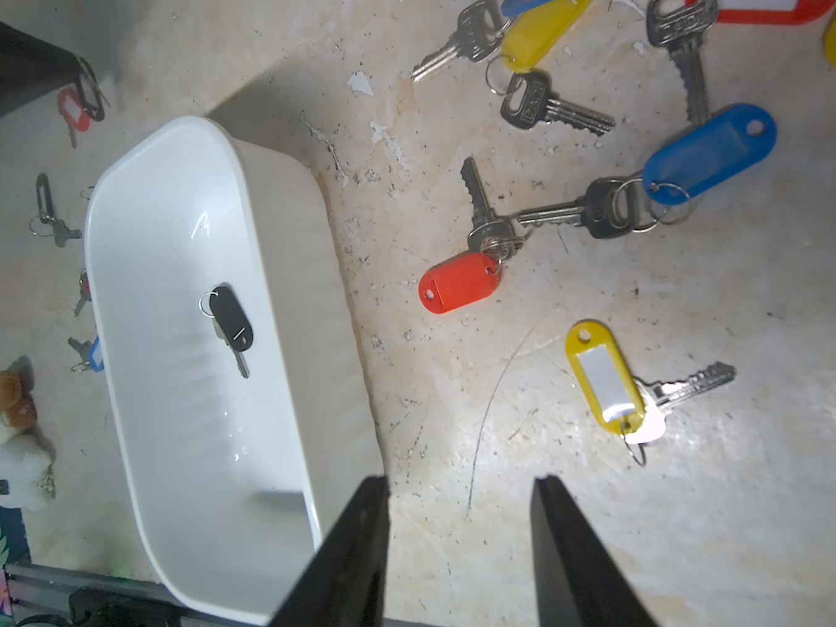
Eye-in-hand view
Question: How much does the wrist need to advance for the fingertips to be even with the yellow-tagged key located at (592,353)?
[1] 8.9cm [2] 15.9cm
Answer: [1]

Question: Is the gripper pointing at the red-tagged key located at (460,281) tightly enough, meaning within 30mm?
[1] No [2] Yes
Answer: [2]

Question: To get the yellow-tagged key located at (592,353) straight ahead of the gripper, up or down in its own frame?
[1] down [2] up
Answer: [1]

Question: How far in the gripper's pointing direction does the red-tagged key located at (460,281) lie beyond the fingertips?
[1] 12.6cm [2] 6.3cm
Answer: [1]

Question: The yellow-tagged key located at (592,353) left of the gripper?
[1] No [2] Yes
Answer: [1]

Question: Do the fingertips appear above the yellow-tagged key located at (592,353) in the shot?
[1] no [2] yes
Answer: [1]

